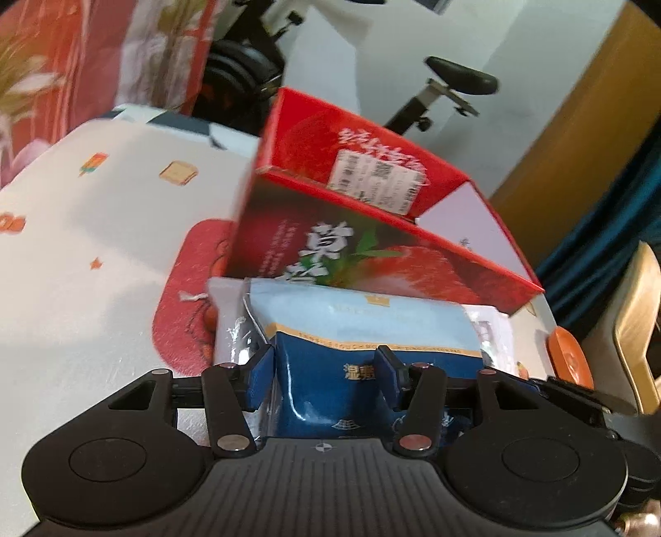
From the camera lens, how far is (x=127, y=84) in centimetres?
38.4

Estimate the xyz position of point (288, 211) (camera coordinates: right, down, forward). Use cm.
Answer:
(-2.3, -4.3, 19.4)

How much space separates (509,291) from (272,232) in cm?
23.7

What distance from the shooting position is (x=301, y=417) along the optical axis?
0.13 metres

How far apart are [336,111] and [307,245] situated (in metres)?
0.24

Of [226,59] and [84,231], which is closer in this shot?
[84,231]

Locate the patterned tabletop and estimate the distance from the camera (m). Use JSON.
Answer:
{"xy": [103, 256], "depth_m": 0.226}

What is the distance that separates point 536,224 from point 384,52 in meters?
0.91

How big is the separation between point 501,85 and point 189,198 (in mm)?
1156

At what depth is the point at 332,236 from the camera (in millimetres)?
211

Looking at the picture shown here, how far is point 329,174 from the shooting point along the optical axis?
429 mm

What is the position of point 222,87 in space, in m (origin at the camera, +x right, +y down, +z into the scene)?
(-0.310, -0.578, 0.778)

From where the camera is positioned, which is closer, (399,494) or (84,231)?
(399,494)

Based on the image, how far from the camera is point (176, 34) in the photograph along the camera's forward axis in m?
0.43

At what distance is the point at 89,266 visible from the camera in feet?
0.70

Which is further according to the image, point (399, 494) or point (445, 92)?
point (445, 92)

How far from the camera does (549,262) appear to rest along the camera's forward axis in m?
0.90

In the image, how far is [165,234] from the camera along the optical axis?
0.903ft
